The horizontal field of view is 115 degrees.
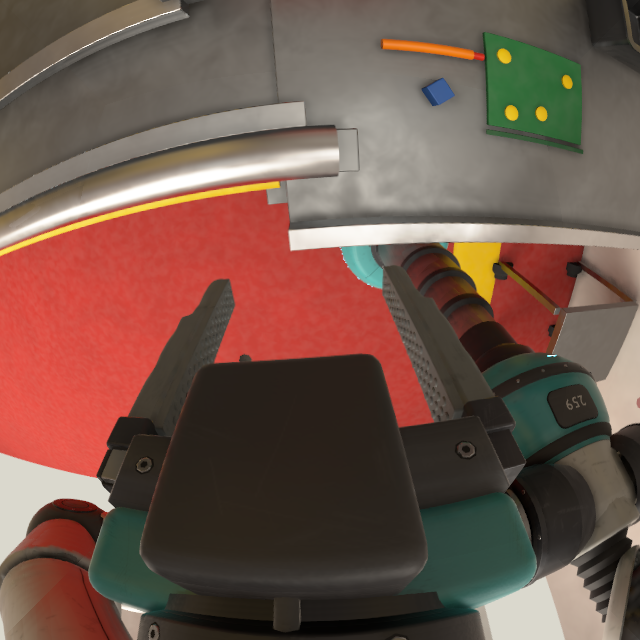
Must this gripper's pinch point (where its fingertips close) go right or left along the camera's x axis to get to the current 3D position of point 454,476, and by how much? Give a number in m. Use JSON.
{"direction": "right", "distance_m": 0.032}

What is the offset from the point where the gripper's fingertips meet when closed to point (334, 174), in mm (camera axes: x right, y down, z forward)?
(23, -140, 153)

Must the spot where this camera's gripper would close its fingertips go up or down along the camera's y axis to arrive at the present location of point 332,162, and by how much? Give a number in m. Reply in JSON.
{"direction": "up", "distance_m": 0.143}

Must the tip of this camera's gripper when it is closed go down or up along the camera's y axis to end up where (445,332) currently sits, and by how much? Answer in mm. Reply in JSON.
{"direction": "down", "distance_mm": 23}

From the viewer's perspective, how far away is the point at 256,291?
1.430 m

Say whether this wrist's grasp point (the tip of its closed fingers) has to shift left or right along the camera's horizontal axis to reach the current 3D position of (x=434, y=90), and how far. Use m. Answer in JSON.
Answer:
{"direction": "right", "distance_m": 0.154}

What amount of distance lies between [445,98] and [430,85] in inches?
1.04

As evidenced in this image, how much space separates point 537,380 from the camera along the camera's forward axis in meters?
0.286

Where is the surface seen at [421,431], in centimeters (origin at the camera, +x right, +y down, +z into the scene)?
(2.1, 2.3, 6.1)

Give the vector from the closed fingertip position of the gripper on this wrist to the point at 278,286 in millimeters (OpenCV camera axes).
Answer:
(-180, -133, 1254)

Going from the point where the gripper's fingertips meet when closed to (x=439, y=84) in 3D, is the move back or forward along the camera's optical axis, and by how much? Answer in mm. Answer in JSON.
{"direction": "forward", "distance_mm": 144}

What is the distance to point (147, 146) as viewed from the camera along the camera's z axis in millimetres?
338

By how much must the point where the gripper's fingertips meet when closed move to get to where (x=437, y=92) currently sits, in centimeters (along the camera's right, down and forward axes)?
(15.9, -27.5, 15.0)

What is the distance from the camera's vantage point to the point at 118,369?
1656mm

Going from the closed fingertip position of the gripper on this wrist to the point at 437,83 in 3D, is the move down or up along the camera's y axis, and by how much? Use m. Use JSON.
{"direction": "up", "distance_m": 0.286}

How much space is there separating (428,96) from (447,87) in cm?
3.0

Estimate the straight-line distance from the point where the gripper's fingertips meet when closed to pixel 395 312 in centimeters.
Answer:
5.1

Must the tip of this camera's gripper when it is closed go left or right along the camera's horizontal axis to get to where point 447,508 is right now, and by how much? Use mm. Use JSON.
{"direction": "right", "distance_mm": 29}

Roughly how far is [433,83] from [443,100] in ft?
0.087

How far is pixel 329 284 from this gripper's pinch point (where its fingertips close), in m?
1.267
